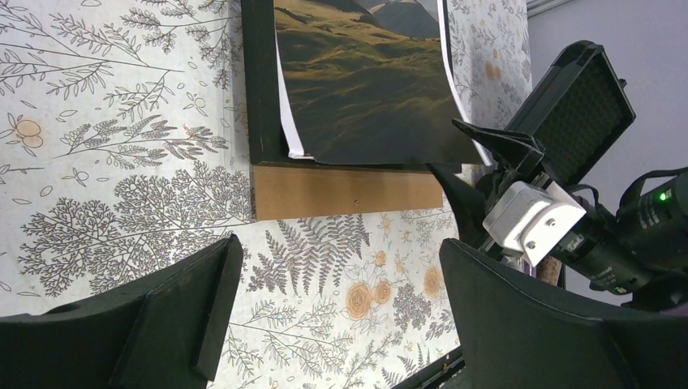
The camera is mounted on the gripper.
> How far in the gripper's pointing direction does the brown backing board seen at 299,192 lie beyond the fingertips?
roughly 0.134 m
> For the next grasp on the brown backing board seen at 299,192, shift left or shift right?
left
